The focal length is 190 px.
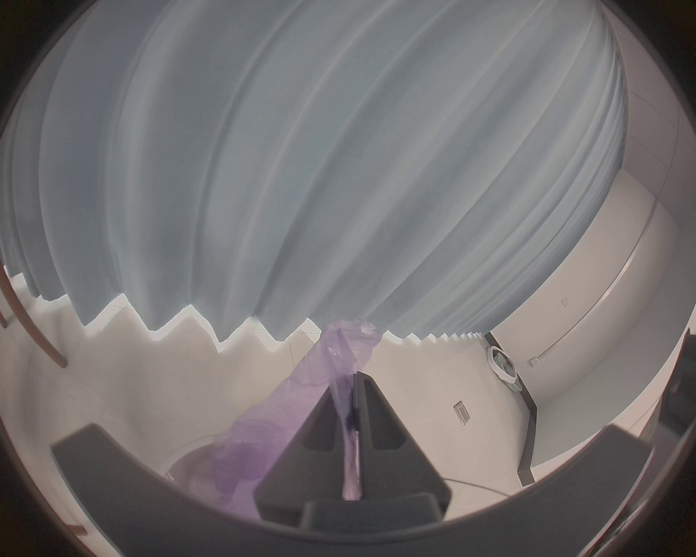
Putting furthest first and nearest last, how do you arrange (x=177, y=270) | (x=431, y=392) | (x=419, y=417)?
(x=431, y=392) → (x=419, y=417) → (x=177, y=270)

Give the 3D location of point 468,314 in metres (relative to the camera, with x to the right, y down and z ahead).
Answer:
(0.749, 0.220, 1.031)

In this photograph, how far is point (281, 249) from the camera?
376 mm

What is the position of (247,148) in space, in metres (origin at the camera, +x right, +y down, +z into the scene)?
(-0.136, -0.179, 0.205)

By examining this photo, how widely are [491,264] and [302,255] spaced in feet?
2.434

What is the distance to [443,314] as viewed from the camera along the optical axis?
0.852 meters

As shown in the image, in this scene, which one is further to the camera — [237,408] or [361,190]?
[237,408]

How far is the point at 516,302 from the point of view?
1333mm

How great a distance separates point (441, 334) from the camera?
1.112 m

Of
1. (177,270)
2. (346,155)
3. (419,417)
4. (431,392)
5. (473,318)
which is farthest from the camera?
(473,318)

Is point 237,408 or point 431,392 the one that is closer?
point 237,408

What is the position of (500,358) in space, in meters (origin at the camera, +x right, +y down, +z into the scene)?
(1.534, 0.796, 1.468)

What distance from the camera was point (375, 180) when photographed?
27.6cm

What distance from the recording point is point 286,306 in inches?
17.65

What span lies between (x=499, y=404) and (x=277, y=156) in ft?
5.906

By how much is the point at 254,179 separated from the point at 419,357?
995 mm

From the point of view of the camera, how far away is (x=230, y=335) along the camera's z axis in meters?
0.446

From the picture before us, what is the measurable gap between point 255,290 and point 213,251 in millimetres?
136

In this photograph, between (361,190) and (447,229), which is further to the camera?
(447,229)

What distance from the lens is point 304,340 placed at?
61.2 centimetres

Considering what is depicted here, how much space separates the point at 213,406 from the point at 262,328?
268mm

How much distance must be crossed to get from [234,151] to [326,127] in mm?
139

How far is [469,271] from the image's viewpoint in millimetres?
643
